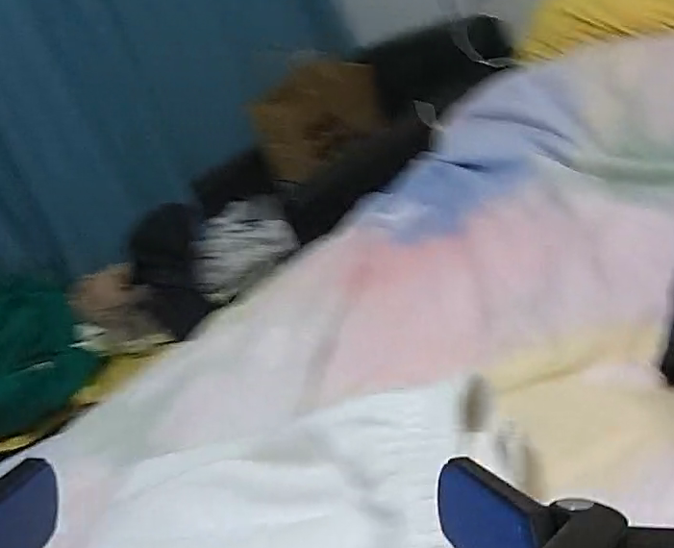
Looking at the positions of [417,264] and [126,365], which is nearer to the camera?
[417,264]

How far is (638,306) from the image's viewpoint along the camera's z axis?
56.1 cm

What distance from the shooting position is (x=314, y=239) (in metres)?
1.377

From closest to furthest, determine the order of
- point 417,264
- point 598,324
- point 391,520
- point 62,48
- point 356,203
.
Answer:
point 391,520 < point 598,324 < point 417,264 < point 356,203 < point 62,48

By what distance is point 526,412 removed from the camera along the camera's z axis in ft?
1.734

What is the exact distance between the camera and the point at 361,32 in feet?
7.425

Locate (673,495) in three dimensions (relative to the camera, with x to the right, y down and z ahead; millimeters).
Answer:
(210, 132, 391)

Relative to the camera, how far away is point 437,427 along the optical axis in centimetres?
35.2

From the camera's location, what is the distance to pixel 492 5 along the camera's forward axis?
5.735 feet

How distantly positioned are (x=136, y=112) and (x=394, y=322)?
1443mm

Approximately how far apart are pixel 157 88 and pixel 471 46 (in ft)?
2.926

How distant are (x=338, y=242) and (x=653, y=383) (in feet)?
1.717

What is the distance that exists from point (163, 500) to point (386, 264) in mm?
476

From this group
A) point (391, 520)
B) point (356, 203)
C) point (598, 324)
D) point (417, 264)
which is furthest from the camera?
point (356, 203)

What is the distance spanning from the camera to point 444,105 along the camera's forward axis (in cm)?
148.1

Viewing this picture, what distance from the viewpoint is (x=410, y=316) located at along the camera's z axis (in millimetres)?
720

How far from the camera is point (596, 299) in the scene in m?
0.598

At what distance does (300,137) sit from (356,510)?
1666 millimetres

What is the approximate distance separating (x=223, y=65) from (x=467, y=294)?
5.212ft

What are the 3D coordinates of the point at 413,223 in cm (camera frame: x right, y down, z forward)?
(9.8, -6.4, 90.5)

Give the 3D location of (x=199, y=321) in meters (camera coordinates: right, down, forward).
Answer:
(-0.280, 0.096, 1.443)

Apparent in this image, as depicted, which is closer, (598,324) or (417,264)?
(598,324)

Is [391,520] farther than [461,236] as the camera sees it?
No
